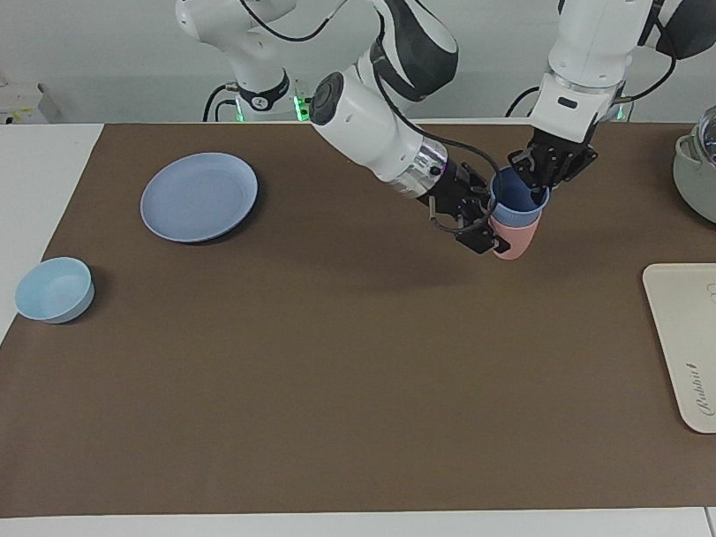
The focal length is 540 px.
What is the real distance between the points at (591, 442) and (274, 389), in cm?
51.3
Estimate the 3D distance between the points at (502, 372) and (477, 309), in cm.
12.2
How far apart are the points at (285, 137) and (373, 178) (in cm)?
23.6
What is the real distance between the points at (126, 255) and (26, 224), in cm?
22.4
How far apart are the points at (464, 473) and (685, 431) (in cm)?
35.3
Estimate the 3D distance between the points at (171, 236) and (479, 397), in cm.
65.6
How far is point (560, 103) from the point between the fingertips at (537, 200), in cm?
22.2
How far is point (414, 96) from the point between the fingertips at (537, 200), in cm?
23.9
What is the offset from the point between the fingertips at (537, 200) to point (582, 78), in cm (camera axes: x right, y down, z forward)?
1.0, -12.3, -20.7
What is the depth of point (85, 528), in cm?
76.3
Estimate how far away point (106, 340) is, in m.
0.925
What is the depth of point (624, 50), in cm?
56.7
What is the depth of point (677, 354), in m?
0.922
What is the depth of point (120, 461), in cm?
81.5
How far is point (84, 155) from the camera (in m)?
1.168
